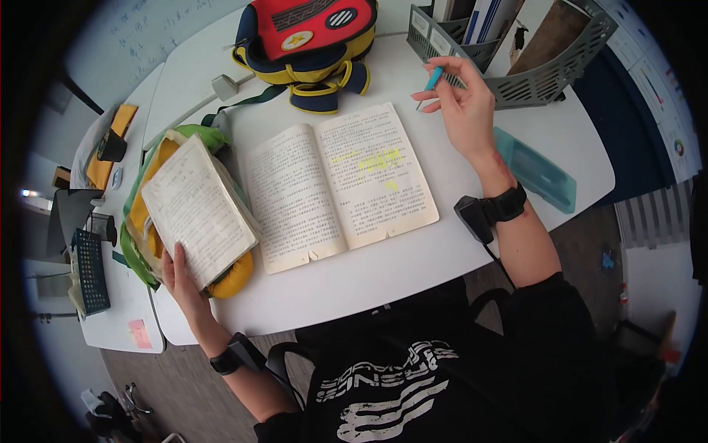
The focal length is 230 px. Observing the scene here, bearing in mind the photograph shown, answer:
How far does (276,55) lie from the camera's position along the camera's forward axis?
288mm

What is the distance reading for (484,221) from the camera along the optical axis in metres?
0.270

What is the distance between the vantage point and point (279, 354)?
16.92 inches

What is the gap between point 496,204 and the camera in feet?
0.820

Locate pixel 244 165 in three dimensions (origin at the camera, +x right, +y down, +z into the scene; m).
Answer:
(-0.204, -0.108, 0.338)

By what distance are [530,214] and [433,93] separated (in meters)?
0.203

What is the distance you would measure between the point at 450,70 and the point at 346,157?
195 millimetres

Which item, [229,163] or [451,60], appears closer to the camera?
[451,60]

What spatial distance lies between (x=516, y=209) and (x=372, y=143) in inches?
8.84

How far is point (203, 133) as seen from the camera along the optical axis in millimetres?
300

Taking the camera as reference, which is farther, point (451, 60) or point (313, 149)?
point (313, 149)

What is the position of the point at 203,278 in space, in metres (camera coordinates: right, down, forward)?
(-0.232, 0.072, 0.261)

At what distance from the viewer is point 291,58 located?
281 mm

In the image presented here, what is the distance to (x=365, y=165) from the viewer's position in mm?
321

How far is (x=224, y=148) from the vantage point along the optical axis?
315mm

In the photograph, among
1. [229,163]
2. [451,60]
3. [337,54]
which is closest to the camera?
[451,60]

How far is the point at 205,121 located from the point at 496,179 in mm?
514

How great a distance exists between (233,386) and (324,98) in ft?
1.646

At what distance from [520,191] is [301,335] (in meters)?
0.552

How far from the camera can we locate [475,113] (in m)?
0.205

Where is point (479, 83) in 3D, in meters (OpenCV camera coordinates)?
(0.127, -0.160, 0.188)

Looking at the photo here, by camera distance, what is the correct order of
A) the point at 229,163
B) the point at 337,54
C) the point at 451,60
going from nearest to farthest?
the point at 451,60
the point at 337,54
the point at 229,163
